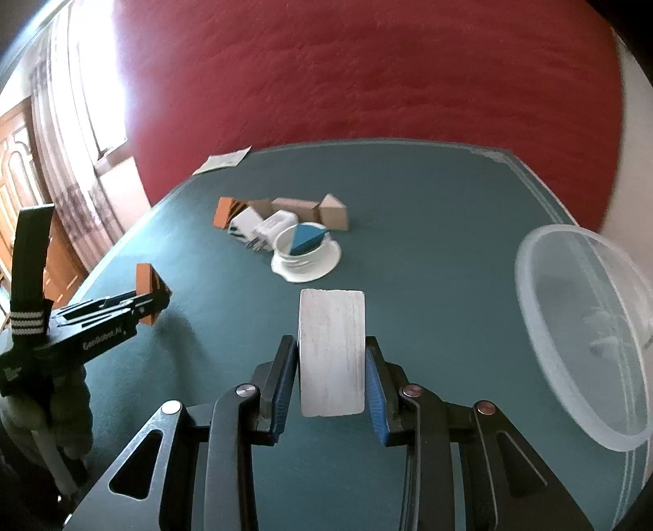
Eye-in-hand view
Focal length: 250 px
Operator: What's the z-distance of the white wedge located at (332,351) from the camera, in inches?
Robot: Its depth is about 4 inches.
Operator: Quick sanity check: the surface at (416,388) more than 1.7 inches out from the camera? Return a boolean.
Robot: true
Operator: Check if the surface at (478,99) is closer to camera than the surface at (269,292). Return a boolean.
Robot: false
